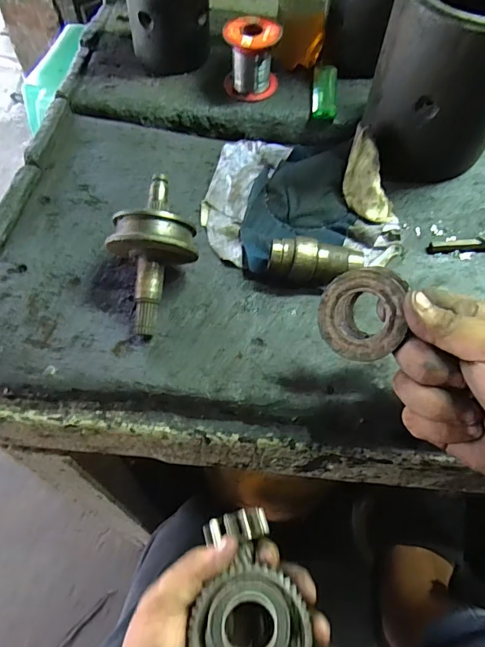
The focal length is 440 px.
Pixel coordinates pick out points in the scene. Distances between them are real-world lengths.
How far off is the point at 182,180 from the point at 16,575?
38.28 inches

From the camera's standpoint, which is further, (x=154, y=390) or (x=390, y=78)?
(x=390, y=78)

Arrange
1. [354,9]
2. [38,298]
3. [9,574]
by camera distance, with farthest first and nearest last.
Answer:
[9,574] → [354,9] → [38,298]

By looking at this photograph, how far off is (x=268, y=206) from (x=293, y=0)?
0.672 feet

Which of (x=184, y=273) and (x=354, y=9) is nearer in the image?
(x=184, y=273)

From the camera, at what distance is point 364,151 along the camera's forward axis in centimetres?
35.7

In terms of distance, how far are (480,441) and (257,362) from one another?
0.469ft

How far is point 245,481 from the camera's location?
633 millimetres

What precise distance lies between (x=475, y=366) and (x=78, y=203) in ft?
1.054

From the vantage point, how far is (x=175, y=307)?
334 millimetres

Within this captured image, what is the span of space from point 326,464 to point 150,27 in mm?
422

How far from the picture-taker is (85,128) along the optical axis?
1.367 ft

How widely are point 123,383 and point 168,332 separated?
5.0 cm

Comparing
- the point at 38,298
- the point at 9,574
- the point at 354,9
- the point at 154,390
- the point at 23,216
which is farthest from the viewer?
the point at 9,574

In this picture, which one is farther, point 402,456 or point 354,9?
point 354,9

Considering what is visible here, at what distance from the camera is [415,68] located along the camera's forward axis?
31.8 cm

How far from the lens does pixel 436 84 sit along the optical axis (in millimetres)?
318

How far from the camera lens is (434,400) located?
0.741 feet

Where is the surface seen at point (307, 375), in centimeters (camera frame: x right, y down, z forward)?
(4.5, 3.6, 30.3)

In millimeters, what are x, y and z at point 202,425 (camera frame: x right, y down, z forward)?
(-27, 70, 306)

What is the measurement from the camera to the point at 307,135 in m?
0.437

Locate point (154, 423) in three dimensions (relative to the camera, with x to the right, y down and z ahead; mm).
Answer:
(-61, 69, 306)

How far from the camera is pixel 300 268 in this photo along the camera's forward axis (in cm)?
32.2
